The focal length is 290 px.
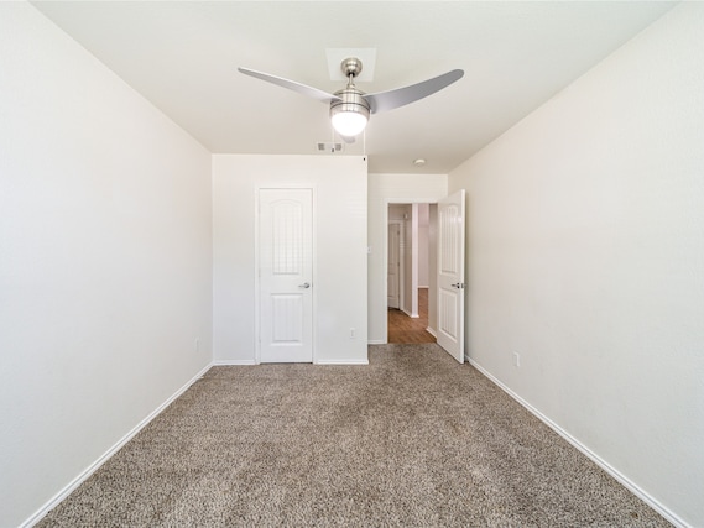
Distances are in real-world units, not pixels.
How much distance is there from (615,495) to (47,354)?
294 cm

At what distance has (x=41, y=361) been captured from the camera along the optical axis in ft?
4.48

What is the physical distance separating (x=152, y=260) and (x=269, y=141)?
4.99ft

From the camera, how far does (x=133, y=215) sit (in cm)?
196

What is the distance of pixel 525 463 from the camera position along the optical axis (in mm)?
1729

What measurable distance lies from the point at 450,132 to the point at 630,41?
1.26 meters

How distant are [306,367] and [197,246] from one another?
171 centimetres

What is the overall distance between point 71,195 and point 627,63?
301 centimetres

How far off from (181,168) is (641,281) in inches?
131

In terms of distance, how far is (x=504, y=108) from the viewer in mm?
2190

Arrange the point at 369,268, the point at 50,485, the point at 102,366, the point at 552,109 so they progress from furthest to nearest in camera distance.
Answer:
the point at 369,268 > the point at 552,109 > the point at 102,366 > the point at 50,485

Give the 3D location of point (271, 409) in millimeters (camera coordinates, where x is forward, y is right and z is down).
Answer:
(2320, -650, 1174)

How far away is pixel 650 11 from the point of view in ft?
4.40

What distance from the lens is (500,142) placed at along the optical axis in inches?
107

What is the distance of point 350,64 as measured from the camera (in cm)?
161

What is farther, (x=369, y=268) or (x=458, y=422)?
(x=369, y=268)

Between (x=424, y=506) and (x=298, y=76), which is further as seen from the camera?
(x=298, y=76)

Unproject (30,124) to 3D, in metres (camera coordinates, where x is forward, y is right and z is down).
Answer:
(1.31, -1.47, -0.64)

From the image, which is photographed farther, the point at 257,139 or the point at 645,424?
the point at 257,139

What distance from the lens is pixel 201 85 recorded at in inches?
75.0

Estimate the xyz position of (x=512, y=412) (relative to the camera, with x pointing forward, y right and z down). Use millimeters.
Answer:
(2281, 1262, 1167)

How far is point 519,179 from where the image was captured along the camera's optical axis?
2470mm

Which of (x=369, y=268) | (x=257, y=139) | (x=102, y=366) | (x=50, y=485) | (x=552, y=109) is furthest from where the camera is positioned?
(x=369, y=268)
